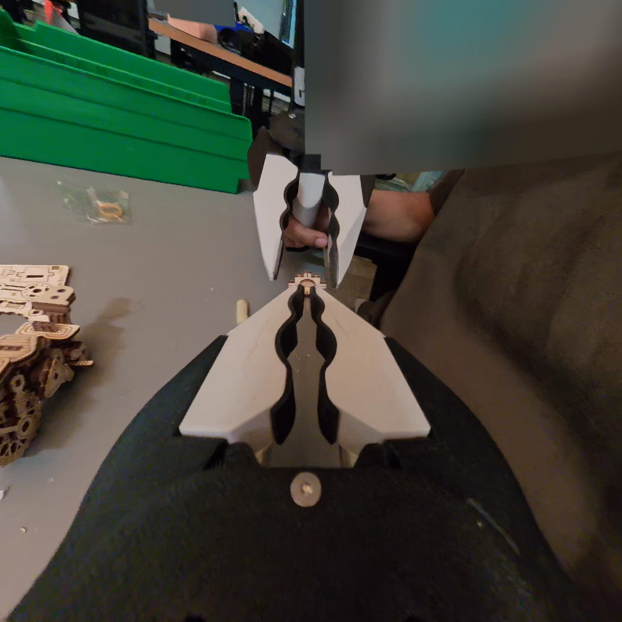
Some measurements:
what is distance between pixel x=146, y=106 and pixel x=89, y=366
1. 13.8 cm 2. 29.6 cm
2. 29.6 cm
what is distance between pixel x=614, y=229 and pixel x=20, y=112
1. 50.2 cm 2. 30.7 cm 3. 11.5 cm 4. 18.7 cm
1. 50.2 cm
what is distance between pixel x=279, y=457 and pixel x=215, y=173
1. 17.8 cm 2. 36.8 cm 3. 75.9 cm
2. 36.8 cm
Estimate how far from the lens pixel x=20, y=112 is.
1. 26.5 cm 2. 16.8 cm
1. 26.5 cm
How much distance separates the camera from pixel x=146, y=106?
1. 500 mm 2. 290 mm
2. 290 mm
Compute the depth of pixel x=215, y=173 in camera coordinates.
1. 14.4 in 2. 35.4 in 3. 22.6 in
1. 14.4 in
